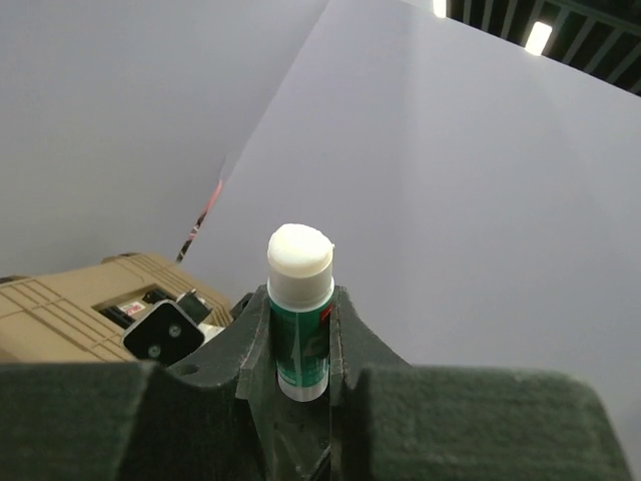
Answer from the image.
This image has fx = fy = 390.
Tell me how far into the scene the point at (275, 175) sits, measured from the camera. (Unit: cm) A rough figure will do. 92
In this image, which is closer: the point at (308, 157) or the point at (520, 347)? point at (520, 347)
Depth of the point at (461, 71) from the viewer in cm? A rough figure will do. 78
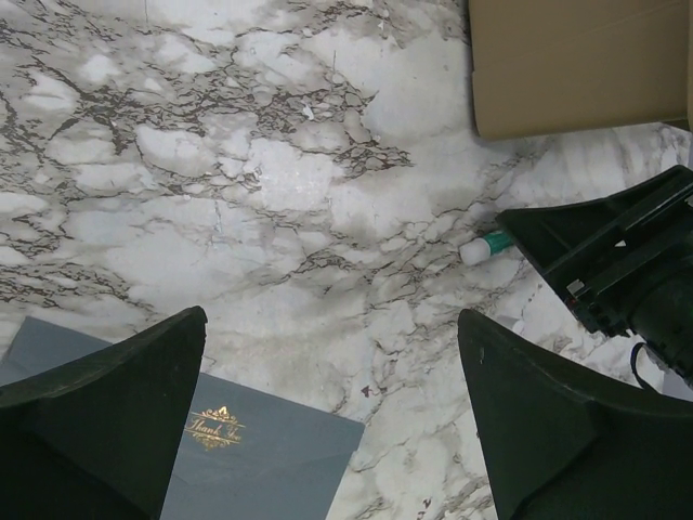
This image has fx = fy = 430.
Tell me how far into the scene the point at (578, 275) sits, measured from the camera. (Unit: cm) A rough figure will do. 27
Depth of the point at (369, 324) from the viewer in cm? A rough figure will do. 31
